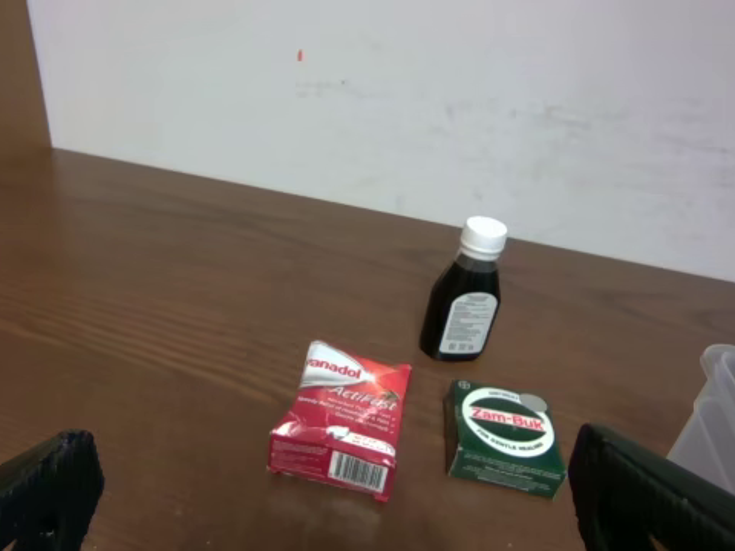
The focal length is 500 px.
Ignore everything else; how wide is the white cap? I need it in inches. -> I'd say 1.1 inches.
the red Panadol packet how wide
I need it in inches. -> 2.4 inches or so.
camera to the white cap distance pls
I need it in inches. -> Roughly 13.2 inches.
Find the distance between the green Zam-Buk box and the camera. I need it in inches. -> Close to 11.3 inches.
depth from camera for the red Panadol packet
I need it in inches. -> 10.5 inches.
